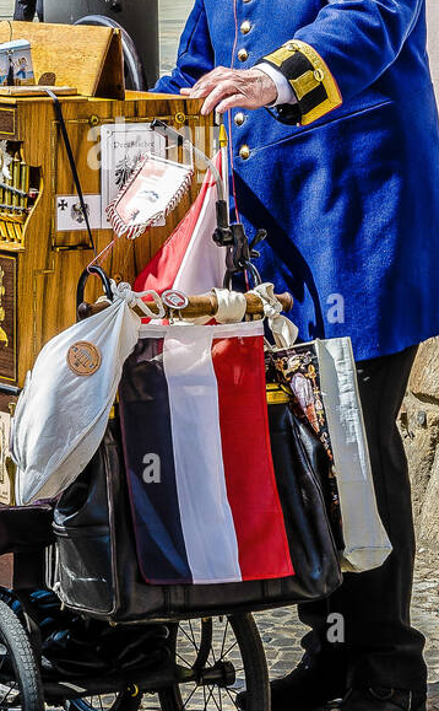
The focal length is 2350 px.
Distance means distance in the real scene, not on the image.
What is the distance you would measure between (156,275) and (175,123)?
320mm

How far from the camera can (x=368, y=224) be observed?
4866 millimetres

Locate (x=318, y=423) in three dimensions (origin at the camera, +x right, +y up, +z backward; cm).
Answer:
(19, -13, -450)

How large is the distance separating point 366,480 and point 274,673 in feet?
3.54

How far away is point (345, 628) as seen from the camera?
5.11 metres

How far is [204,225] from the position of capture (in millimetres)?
4490

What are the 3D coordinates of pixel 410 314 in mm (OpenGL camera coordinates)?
(398, 85, -4924)

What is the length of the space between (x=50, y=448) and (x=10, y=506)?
34cm

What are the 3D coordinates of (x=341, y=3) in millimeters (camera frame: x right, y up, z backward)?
(240, 689, -4584)

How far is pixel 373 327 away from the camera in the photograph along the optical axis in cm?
488

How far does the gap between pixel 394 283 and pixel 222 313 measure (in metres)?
0.61

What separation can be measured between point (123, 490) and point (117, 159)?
0.66 metres

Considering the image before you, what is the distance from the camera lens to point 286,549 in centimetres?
436

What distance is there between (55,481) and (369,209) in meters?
1.03

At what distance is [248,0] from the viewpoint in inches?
194

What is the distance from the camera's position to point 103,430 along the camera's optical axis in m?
4.18

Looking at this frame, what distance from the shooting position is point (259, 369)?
4.37 metres

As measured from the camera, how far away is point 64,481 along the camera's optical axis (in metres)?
4.22
